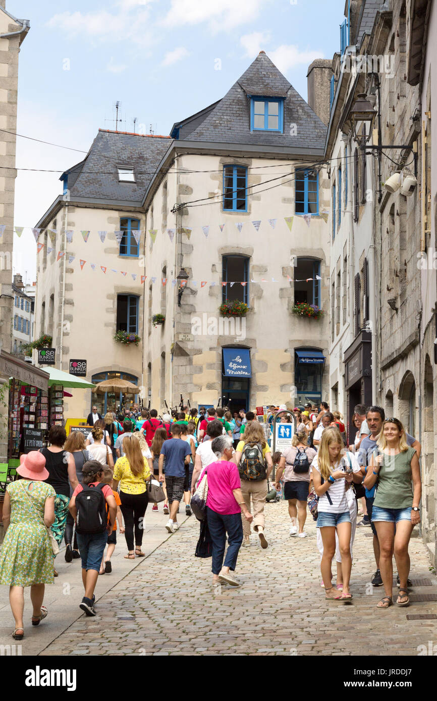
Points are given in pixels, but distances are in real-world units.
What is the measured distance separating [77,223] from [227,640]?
30.8 metres

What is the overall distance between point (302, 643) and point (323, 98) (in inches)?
1208

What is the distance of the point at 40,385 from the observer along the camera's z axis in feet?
52.1

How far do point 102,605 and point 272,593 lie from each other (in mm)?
1655

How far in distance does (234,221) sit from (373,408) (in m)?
20.9

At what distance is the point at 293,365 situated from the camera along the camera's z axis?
29.8 metres

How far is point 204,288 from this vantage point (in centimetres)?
2944

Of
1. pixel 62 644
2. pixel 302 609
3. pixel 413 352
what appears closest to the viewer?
pixel 62 644

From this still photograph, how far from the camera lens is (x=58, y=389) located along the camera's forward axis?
66.3 ft

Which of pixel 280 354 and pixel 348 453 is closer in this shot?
pixel 348 453

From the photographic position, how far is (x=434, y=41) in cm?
950

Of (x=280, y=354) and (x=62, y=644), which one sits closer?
(x=62, y=644)

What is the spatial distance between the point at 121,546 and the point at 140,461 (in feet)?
7.51

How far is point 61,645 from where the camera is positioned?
6664 millimetres

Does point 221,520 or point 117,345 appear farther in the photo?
point 117,345

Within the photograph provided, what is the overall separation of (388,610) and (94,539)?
262cm

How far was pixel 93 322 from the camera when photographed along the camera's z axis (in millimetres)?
35594

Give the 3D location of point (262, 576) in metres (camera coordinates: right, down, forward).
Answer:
(0.47, 2.43, 9.84)

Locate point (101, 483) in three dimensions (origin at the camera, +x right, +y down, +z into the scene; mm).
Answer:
(-1090, 1235, 8492)

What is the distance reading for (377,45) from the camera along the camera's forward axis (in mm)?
16609

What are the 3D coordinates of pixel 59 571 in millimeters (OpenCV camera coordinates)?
(-1796, 2490, 10312)

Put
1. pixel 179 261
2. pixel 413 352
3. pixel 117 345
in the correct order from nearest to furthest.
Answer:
pixel 413 352 → pixel 179 261 → pixel 117 345

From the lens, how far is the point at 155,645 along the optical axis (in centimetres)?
664
